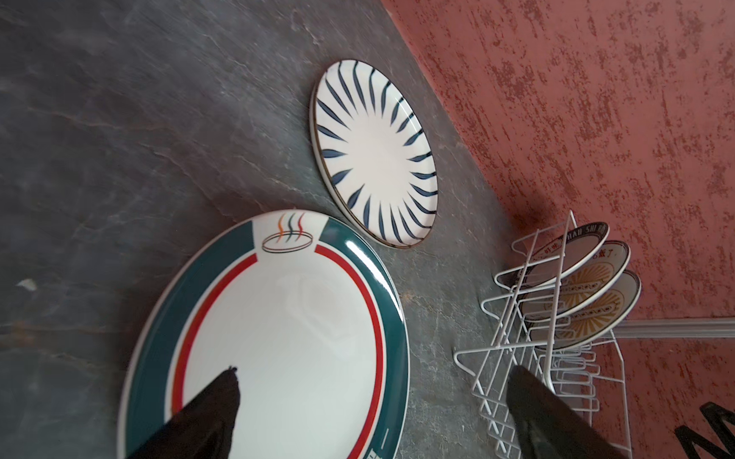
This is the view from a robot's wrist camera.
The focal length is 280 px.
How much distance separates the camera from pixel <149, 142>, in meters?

I'd say 0.172 m.

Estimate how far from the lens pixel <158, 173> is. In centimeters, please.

I'd estimate 17.2 cm.

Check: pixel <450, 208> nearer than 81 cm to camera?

Yes

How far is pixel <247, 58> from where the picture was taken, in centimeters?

Depth: 23.4 cm.

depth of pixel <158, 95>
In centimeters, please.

18.2 cm.

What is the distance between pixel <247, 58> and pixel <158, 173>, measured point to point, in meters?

About 0.121 m apart.

